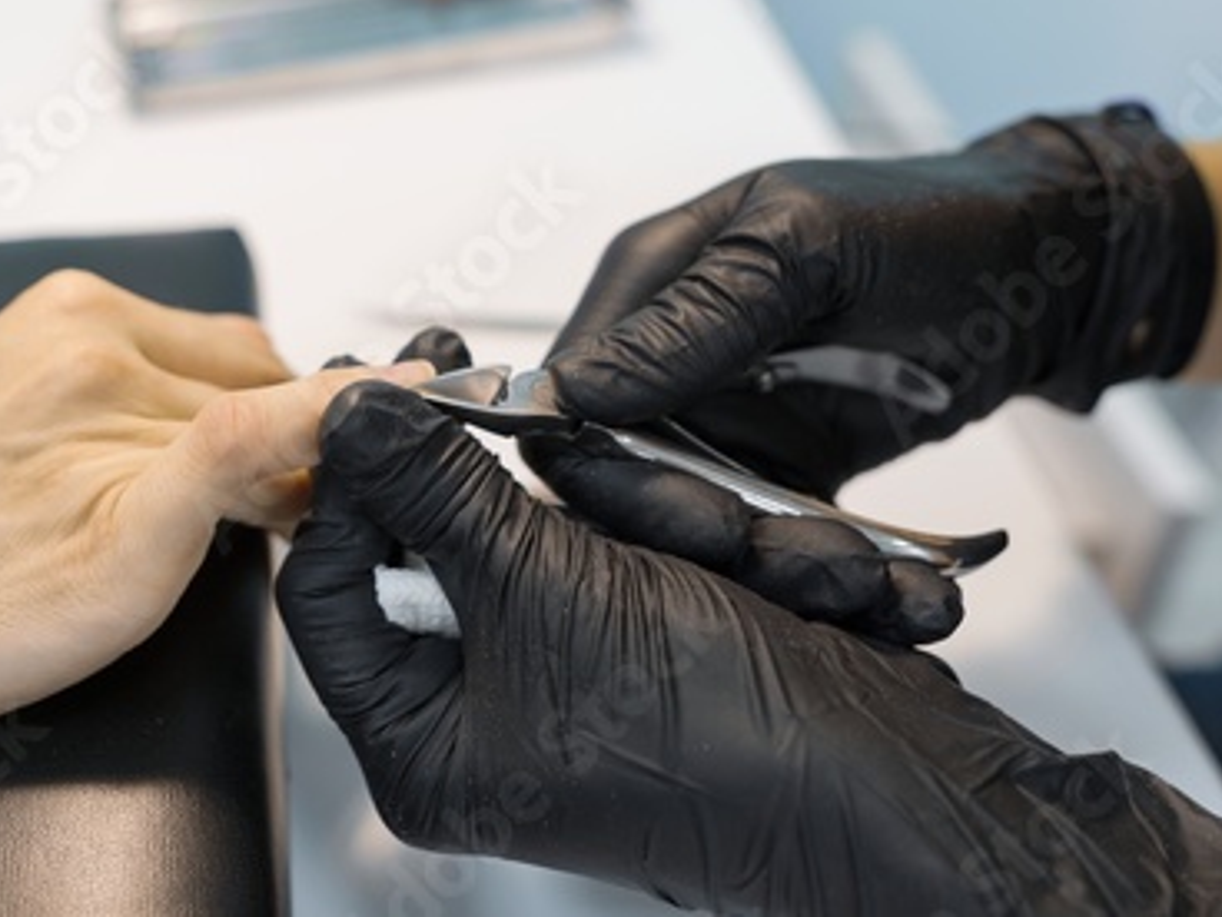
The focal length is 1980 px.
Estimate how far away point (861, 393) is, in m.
0.508
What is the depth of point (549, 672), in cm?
40.5
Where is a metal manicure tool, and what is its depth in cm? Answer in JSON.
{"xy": [708, 463], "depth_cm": 44.9}
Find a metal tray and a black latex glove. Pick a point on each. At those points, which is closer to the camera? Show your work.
Metal tray: pixel (363, 21), depth ≈ 73.4 cm
Black latex glove: pixel (908, 287), depth ≈ 48.9 cm
Depths: 48.9 < 73.4
Closer: black latex glove
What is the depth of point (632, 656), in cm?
40.0
